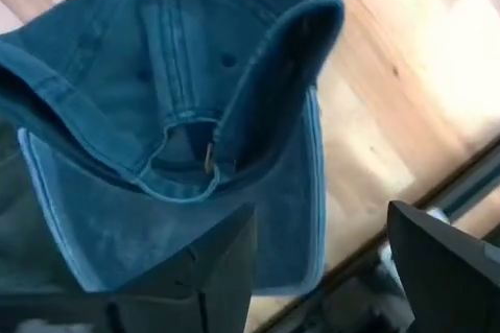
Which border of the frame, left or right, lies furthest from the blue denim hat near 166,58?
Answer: right
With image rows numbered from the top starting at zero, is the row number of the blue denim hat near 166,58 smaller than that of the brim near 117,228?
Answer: yes
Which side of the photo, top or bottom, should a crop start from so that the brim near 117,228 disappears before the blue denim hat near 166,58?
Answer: bottom
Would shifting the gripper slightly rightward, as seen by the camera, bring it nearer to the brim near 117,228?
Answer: no
